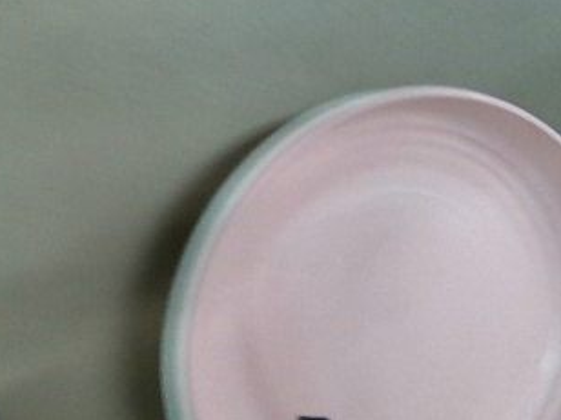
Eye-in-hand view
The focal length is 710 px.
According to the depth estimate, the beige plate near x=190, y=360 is 0.250 m from the camera.
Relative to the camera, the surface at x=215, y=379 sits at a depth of 0.260 m.
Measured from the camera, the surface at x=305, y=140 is 0.265 m away.
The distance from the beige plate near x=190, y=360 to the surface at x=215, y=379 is 0.015 m.
